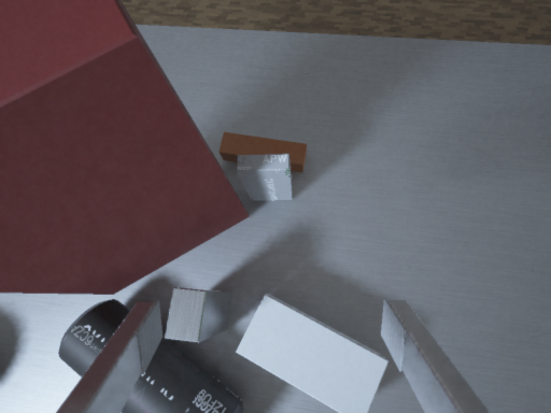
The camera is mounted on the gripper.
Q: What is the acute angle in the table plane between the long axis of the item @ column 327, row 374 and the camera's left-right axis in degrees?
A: ~27°.
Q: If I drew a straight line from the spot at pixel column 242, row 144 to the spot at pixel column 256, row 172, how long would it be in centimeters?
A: ~7.2 cm.
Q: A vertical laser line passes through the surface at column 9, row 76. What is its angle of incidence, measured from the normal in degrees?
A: ~0°.
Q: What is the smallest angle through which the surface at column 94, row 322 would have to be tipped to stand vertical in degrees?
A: ~59°.
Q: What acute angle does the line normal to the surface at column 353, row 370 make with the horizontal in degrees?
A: ~90°.
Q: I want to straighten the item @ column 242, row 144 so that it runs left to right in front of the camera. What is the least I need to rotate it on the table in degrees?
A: ~11°.
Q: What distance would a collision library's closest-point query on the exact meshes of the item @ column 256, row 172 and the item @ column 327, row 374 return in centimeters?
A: ~8.3 cm.
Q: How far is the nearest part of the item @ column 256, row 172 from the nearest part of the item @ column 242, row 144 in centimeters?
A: ~1.6 cm.
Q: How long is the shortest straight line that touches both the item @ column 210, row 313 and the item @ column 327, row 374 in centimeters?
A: ~1.8 cm.
